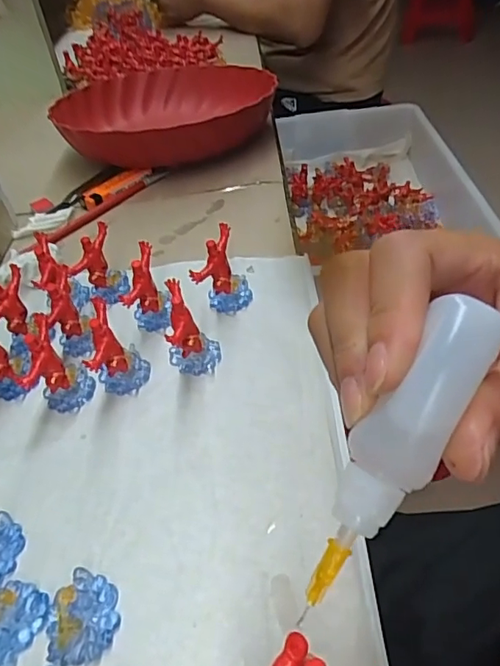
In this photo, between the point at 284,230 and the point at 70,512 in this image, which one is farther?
the point at 284,230

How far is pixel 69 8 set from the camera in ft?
3.461

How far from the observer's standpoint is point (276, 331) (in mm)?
346

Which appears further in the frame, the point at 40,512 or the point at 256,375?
the point at 256,375

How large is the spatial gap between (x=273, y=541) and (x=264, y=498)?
0.022 meters

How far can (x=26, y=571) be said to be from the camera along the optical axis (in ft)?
0.810

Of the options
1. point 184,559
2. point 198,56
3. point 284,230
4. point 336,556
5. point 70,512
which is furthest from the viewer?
point 198,56

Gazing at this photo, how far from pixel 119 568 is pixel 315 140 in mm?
881

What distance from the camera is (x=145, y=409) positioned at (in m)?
0.312

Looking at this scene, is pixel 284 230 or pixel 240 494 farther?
pixel 284 230

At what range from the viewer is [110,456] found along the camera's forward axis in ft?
0.949

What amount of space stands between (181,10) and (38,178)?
445mm

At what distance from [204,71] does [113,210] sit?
0.889ft

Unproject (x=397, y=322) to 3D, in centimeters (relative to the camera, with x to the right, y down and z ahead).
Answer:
(3.8, -0.3, 13.5)

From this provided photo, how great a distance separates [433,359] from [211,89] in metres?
0.605

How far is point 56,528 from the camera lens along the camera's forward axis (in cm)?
26.3

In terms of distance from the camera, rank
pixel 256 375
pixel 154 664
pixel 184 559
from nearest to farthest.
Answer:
pixel 154 664
pixel 184 559
pixel 256 375

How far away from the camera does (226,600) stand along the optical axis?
8.97 inches

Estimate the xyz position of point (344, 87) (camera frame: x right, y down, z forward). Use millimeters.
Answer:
(178, -462, 983)

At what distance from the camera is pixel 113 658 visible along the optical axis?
0.711ft

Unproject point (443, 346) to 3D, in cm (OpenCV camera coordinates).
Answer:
(4.8, 0.3, 13.1)

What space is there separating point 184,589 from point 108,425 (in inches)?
4.28

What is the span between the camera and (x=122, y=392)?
0.325m
